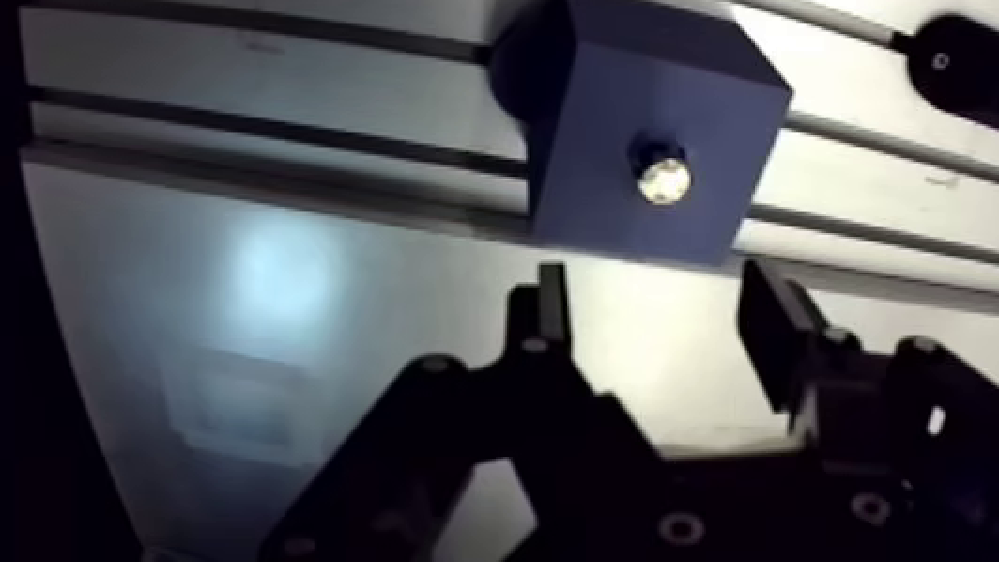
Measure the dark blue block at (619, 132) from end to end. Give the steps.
Actual span ≈ 9.7 cm
Endpoints: (592, 253), (649, 2)
Span in the image = √((649 - 592)² + (253 - 2)²) = 257 px
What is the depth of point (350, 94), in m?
0.30
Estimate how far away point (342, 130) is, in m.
0.31
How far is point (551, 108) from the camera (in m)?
0.25
